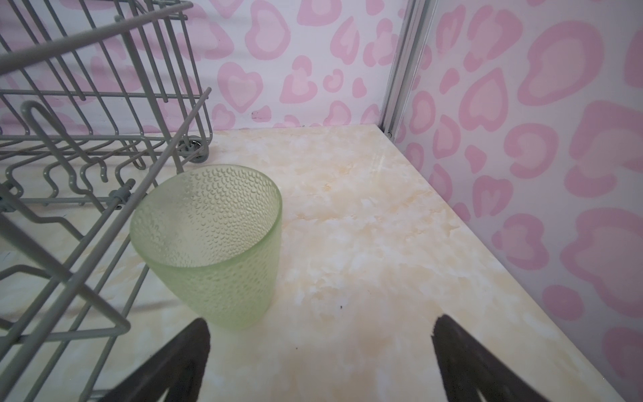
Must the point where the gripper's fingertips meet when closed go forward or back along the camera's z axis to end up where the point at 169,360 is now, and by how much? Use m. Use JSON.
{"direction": "back", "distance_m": 0.023}

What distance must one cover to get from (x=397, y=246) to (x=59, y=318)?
24.1 cm

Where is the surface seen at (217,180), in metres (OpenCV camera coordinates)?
(-0.069, -0.014, 0.151)

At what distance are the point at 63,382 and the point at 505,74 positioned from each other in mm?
486

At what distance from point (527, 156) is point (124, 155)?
50.8 centimetres

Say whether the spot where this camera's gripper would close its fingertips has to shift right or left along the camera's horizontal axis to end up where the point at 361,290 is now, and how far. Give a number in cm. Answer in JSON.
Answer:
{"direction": "right", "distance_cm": 3.9}

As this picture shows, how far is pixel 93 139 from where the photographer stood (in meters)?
0.267

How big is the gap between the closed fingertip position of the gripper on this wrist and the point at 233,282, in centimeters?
4.7

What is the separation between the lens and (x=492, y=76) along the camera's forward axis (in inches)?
11.43

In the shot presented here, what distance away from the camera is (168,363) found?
7.0 centimetres

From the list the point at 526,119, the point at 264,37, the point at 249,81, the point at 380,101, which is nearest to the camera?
the point at 526,119

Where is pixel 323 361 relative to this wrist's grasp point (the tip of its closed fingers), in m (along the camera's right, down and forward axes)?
(0.003, 0.057, 0.068)

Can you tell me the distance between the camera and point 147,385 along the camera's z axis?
63mm

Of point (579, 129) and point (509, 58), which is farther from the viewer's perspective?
point (509, 58)

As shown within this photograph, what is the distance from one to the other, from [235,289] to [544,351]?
0.243 metres

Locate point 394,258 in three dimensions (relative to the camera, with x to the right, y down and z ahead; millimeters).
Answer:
(76, 54, 230)

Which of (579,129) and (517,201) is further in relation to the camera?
(517,201)

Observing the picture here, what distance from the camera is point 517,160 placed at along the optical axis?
0.895 feet

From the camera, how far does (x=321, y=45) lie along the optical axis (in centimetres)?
38.0

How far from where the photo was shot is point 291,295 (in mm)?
194

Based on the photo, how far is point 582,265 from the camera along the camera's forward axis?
0.226m

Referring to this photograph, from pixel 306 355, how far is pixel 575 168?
0.305 m

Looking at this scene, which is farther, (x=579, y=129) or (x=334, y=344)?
(x=579, y=129)

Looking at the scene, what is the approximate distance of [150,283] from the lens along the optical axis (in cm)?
19.1

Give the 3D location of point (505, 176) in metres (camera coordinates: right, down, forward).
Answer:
(0.238, -0.031, 0.288)

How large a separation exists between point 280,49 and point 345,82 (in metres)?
0.130

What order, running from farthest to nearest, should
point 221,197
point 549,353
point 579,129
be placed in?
1. point 579,129
2. point 549,353
3. point 221,197
